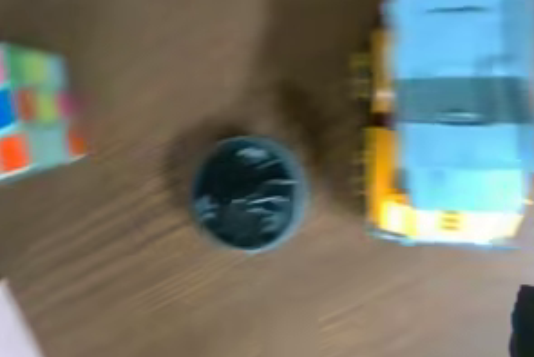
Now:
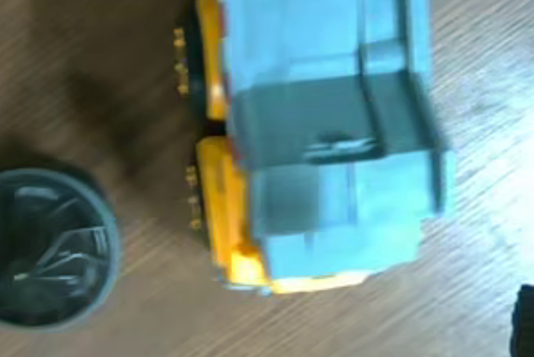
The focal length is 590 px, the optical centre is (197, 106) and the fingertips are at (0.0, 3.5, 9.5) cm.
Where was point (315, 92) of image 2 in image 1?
[447, 84]
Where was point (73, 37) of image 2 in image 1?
[288, 58]
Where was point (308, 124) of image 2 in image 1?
[441, 102]
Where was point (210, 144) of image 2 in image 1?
[373, 128]
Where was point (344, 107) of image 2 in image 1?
[466, 95]
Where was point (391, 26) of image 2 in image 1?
[505, 46]
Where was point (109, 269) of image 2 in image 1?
[295, 212]
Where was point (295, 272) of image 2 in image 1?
[430, 203]
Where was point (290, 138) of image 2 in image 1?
[427, 108]
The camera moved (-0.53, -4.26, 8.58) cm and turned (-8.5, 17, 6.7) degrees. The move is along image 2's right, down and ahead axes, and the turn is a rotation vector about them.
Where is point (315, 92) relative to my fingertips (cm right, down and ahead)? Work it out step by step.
Same point in image 1: (447, 84)
Lens distortion: small
With the camera's turn undone = (447, 84) rotated by (8.5, -17, -6.7) degrees = (253, -18)
Disparity in y = -18 − 92 = -110 px
Pixels from centre = -18 − 106 = -124 px
Depth = (focal length × move down − pixels from centre × move ahead) / disparity = (590 × (-4.26) − (-124) × 8.58) / (-110) = (-2513.4 − (-1063.92)) / (-110) = -1449.48 / (-110) = 13.2 cm
Right of the camera = (x − centre x) × depth / focal length = (315 − 197) × 13.2 / 590 = 2.6 cm
Down from the camera = (y − centre y) × depth / focal length = (92 − 106) × 13.2 / 590 = -0.3 cm
From the fingertips = (right, down, depth) − fingertips = (2.6, -0.3, 13.2) − (0.0, 3.5, 9.5) = (2.6, -3.8, 3.7) cm
Would the fingertips close on that exact spot? no
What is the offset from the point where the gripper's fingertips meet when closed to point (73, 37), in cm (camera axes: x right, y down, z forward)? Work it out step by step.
Same point in image 1: (288, 58)
Lens distortion: small
With the camera's turn undone = (288, 58) rotated by (8.5, -17, -6.7) degrees = (100, -33)
Disparity in y = -33 − 37 = -70 px
Pixels from centre = -33 − 106 = -139 px
Depth = (focal length × move down − pixels from centre × move ahead) / disparity = (590 × (-4.26) − (-139) × 8.58) / (-70) = (-2513.4 − (-1192.62)) / (-70) = -1320.78 / (-70) = 18.9 cm
Right of the camera = (x − centre x) × depth / focal length = (73 − 197) × 18.9 / 590 = -4.0 cm
Down from the camera = (y − centre y) × depth / focal length = (37 − 106) × 18.9 / 590 = -2.2 cm
From the fingertips = (right, down, depth) − fingertips = (-4.0, -2.2, 18.9) − (0.0, 3.5, 9.5) = (-4.0, -5.7, 9.4) cm
Would the fingertips close on that exact spot? no
